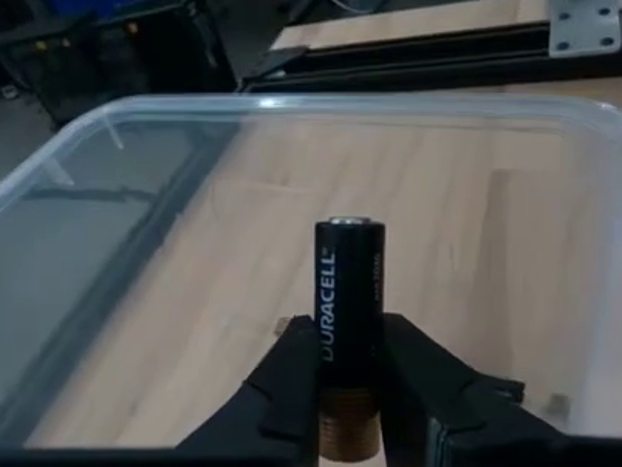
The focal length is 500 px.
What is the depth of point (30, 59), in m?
2.535
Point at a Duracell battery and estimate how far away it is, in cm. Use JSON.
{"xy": [350, 237], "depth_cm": 9.8}
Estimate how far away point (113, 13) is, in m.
2.200
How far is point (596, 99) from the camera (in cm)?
38.3
